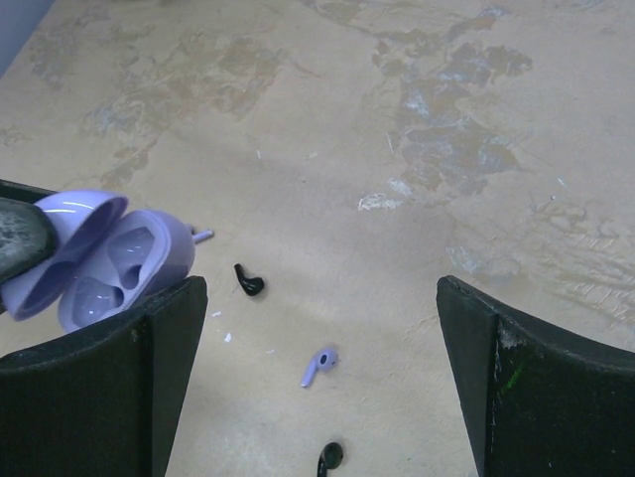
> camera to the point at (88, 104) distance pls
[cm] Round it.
43 cm
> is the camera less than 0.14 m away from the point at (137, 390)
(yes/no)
yes
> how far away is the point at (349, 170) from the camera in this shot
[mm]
311 mm
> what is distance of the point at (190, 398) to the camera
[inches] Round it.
12 in
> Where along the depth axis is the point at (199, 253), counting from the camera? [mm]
329 mm
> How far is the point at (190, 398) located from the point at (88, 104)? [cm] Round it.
35 cm
